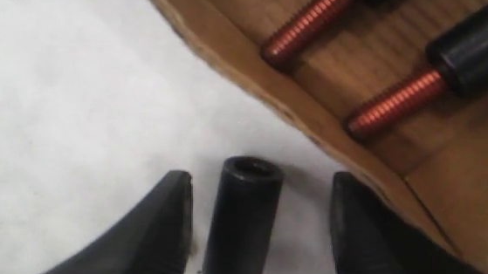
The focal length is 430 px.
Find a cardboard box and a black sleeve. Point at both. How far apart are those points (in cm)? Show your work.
Cardboard box: pixel (475, 181), depth ≈ 10.6 cm
Black sleeve: pixel (243, 224), depth ≈ 12.1 cm
Offset in the image plane ≈ 6.0 cm
Depth offset = 12.1 - 10.6 = 1.5 cm
Straight-line distance = √(offset in the image plane² + depth offset²) = √(6.0² + 1.5²) = 6.2 cm
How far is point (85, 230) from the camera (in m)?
0.140
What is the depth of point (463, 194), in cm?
10.6
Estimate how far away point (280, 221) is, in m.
0.136
